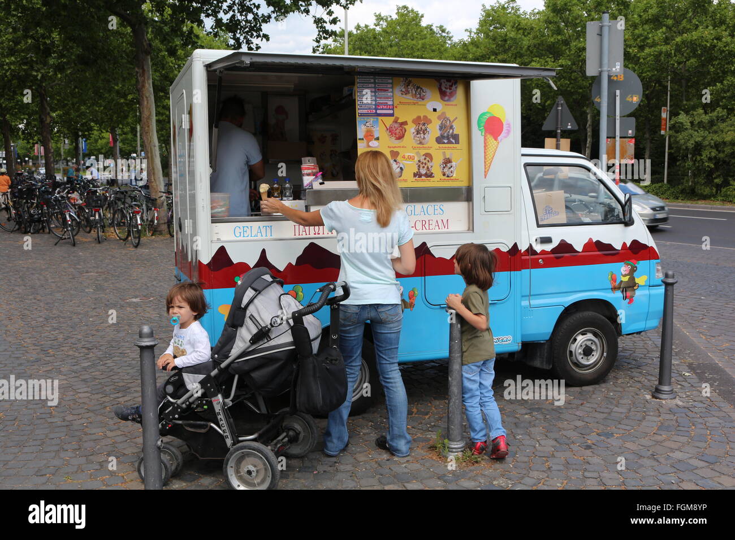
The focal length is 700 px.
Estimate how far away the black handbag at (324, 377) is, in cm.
382.2
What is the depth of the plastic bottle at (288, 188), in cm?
538.3
